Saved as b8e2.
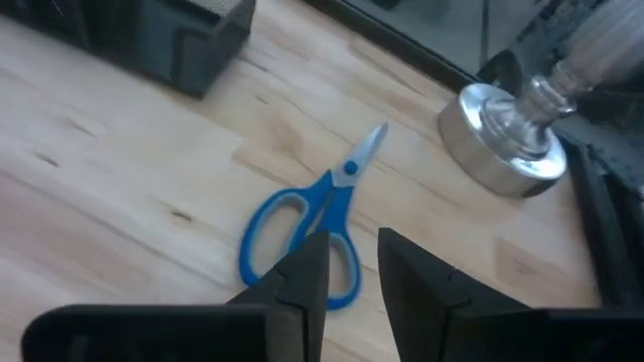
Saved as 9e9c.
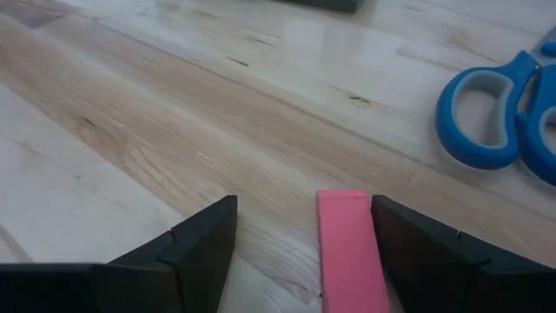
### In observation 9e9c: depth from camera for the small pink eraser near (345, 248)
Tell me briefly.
3.3 inches or so.

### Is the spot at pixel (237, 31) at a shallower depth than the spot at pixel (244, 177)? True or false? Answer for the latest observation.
False

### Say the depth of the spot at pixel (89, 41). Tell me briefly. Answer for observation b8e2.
Estimated at 8.6 inches.

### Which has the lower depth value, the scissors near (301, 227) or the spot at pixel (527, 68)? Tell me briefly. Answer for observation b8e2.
The scissors near (301, 227) are closer.

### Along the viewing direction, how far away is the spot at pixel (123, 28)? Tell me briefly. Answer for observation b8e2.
Roughly 9.8 inches from the viewpoint.

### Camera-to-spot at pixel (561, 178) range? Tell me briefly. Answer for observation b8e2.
14.4 inches.

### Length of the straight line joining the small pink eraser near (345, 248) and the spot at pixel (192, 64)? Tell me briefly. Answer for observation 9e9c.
approx 4.2 inches

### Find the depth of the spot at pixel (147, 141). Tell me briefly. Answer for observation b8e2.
The spot at pixel (147, 141) sits about 8.1 inches away.

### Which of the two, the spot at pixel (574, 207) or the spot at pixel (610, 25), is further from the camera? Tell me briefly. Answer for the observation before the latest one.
The spot at pixel (574, 207) is deeper.

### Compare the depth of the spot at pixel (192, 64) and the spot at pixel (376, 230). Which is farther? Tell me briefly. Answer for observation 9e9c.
Farther: the spot at pixel (192, 64)

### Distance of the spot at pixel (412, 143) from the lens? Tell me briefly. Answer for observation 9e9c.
Roughly 4.3 inches from the viewpoint.

